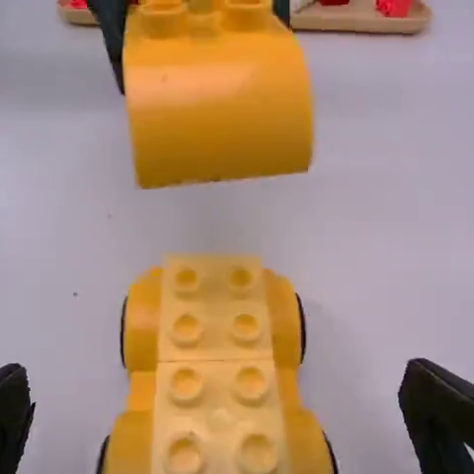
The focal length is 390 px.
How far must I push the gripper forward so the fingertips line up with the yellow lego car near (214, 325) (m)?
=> That'd be 0.020 m.
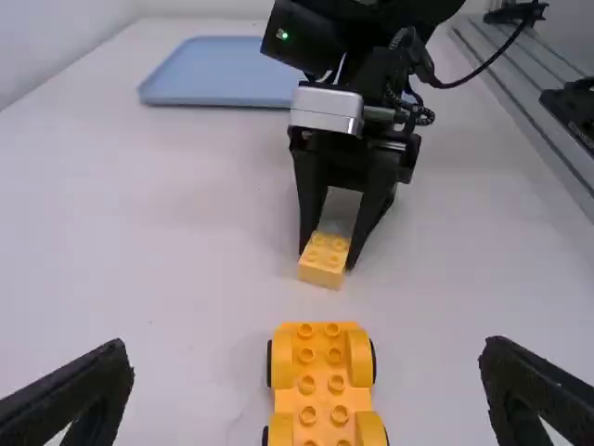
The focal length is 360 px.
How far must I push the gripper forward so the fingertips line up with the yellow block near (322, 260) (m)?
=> That'd be 0.159 m.
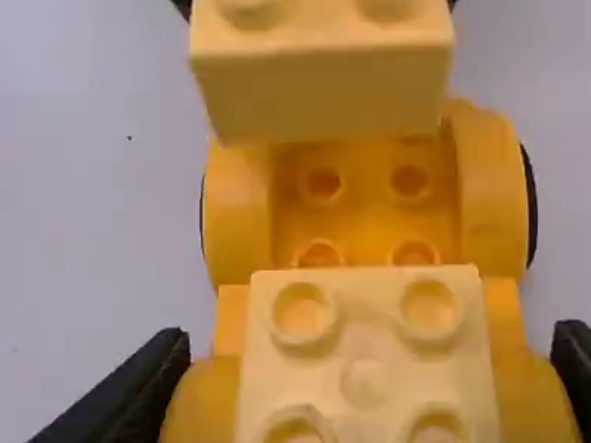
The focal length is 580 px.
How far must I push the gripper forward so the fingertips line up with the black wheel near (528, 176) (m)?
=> That'd be 0.024 m.
